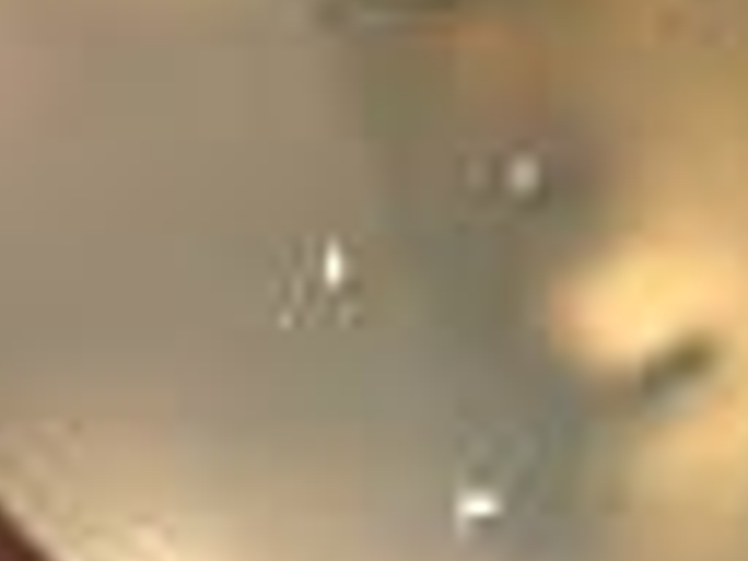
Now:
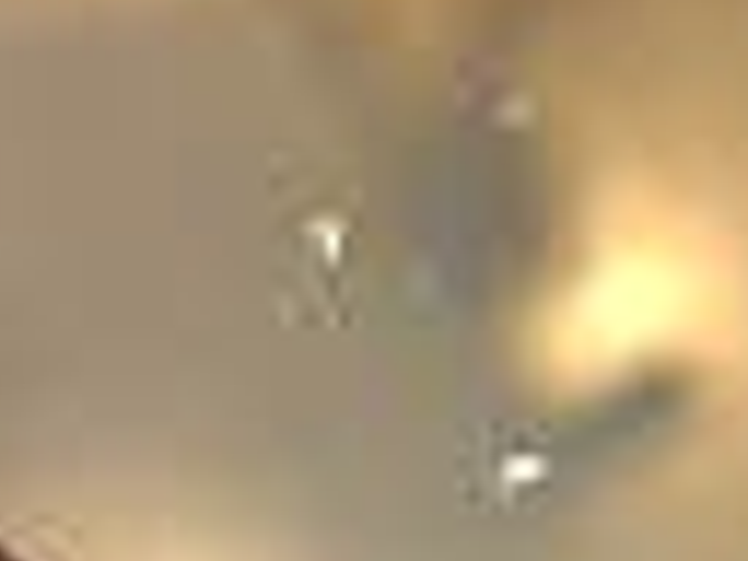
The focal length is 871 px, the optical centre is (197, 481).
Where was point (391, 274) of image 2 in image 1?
[390, 299]
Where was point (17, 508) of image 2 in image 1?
[9, 461]
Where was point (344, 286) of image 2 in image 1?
[344, 307]
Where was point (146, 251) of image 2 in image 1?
[165, 240]
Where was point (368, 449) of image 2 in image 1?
[341, 457]
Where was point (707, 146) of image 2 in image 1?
[706, 224]
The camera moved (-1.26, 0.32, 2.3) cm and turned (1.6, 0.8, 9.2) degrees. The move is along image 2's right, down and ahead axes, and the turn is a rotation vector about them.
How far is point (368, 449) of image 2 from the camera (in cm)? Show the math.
Same point in image 1: (341, 457)
Lens distortion: small
With the camera's turn undone = (341, 457) rotated by (-1.6, -0.8, -9.2) degrees = (325, 460)
Parallax in x = 325 - 368 = -43 px
Pixels from centre = 325 - 197 = 128 px
Depth = (focal length * move right - pixels from centre * move ahead) / parallax = (871 * (-1.26) - 128 * 2.3) / (-43) = (-1097.46 - 294.4) / (-43) = -1391.86 / (-43) = 32.4 cm
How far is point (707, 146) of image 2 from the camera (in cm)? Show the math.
Same point in image 1: (706, 224)
Lens distortion: too large to triangulate
Estimated depth: about 27.0 cm
